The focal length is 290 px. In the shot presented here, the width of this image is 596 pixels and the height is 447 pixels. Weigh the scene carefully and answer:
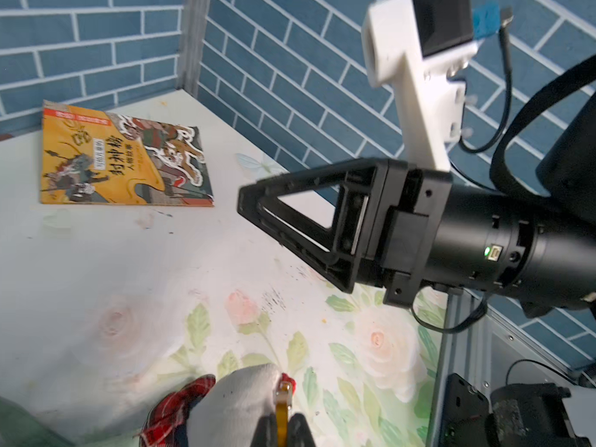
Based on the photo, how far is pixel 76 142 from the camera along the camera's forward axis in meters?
0.420

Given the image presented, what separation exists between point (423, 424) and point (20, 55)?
2.378 feet

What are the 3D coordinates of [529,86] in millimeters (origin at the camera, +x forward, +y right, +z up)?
(429, 310, 169)

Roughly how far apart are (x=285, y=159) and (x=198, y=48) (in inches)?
10.88

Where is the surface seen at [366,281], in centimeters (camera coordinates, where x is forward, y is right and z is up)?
(15.6, 3.6, -3.0)

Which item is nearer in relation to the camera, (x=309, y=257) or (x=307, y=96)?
(x=309, y=257)

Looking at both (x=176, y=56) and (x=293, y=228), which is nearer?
(x=293, y=228)

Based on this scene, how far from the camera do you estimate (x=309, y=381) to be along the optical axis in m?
0.357

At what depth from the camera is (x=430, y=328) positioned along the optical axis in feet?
1.651

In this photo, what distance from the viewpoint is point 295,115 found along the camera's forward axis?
0.607m

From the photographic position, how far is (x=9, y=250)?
12.17 inches

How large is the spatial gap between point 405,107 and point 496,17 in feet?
0.175

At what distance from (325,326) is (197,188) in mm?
289

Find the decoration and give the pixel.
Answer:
(232, 408)

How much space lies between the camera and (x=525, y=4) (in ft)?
1.308

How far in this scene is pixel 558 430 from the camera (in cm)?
28.0

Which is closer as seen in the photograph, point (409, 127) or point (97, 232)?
point (409, 127)

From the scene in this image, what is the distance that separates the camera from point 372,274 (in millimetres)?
152
